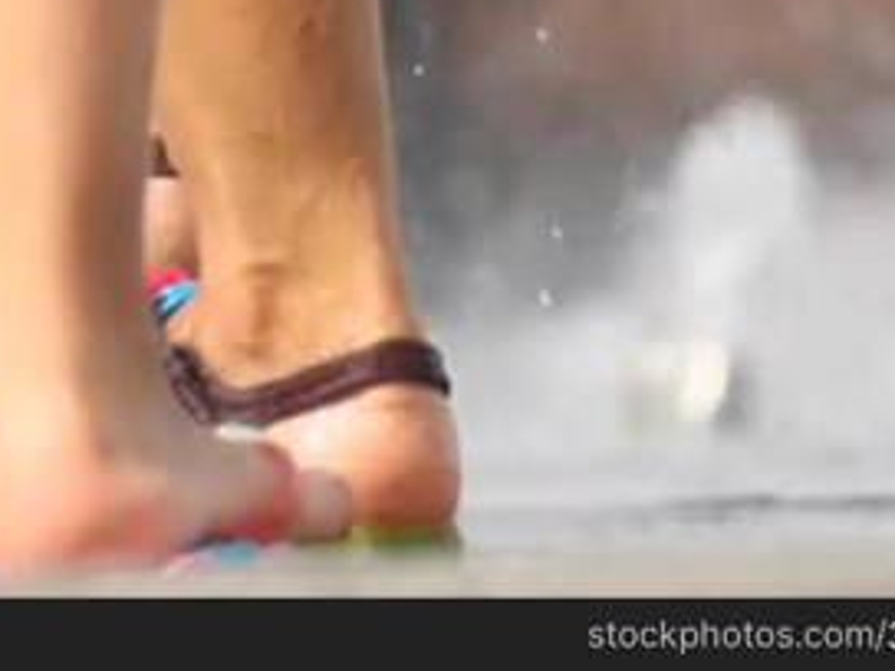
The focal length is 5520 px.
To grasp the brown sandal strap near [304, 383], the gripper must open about 1.3 centimetres.
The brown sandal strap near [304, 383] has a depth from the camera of 166.6 centimetres.
